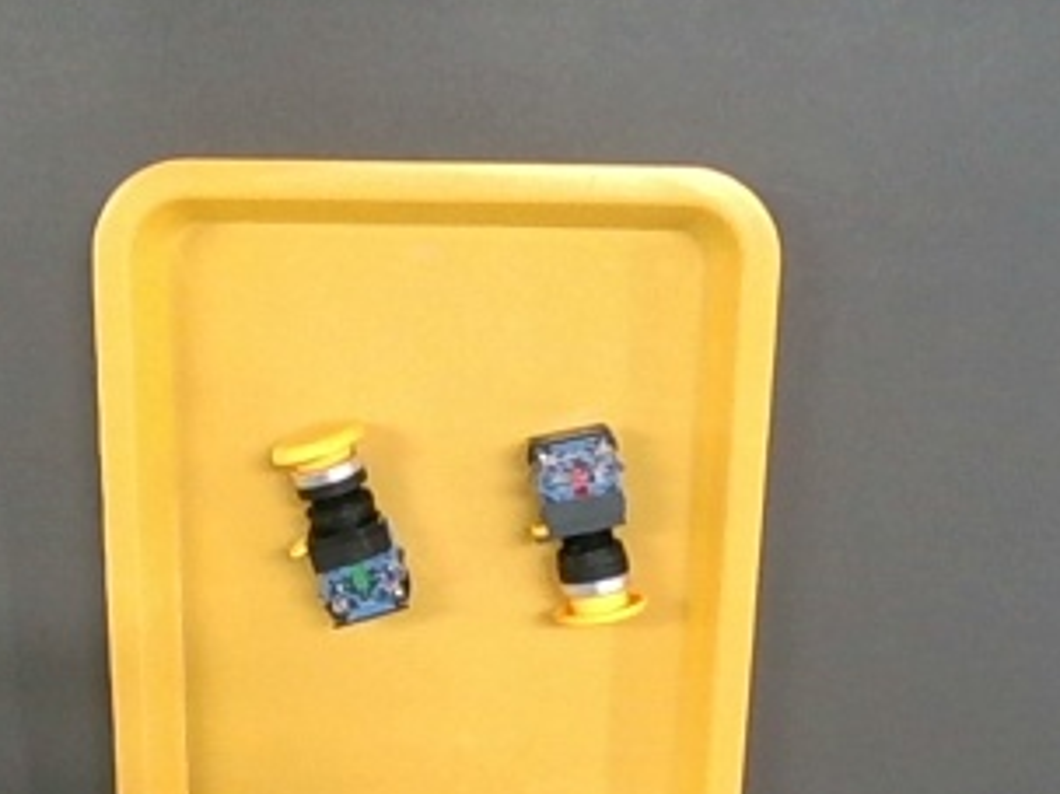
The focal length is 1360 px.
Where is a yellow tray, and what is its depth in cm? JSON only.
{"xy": [463, 774], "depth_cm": 60.0}
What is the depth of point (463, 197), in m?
0.522
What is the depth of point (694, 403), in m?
0.557
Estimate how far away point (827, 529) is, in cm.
57.2
